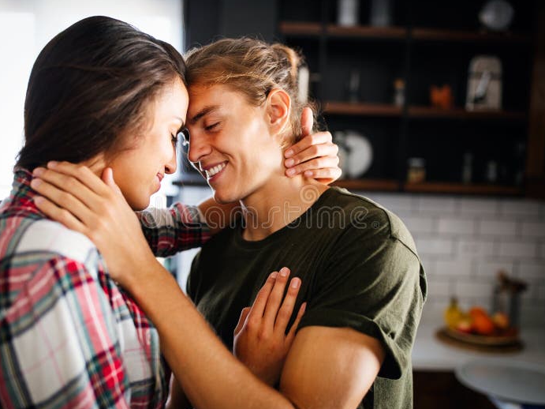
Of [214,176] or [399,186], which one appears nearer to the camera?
[214,176]

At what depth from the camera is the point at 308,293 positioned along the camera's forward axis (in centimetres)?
115

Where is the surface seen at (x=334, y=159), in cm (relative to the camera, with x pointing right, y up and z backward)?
(18, 13, -143)

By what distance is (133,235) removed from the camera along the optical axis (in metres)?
0.98

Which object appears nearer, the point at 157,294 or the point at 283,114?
the point at 157,294

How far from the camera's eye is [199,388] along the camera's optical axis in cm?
96

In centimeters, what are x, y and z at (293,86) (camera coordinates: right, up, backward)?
(6, 35, -151)

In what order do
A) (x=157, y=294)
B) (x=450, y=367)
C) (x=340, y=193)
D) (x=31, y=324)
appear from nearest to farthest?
1. (x=31, y=324)
2. (x=157, y=294)
3. (x=340, y=193)
4. (x=450, y=367)

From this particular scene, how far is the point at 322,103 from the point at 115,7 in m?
1.32

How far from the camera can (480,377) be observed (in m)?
2.32

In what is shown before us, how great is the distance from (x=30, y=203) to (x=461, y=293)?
284cm

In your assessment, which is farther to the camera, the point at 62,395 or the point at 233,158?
the point at 233,158

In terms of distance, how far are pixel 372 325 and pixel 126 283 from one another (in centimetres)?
48

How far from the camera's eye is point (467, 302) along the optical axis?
125 inches

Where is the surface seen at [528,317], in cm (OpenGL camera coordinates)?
(161, -71, -320)

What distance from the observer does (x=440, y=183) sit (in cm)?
293

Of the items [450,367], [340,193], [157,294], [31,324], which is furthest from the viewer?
[450,367]

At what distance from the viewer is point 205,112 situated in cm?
130

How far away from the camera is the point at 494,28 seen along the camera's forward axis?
9.52 feet

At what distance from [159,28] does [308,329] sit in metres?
2.45

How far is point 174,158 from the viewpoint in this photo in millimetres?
1184

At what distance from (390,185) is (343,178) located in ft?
0.88

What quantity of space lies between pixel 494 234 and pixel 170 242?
7.82 feet
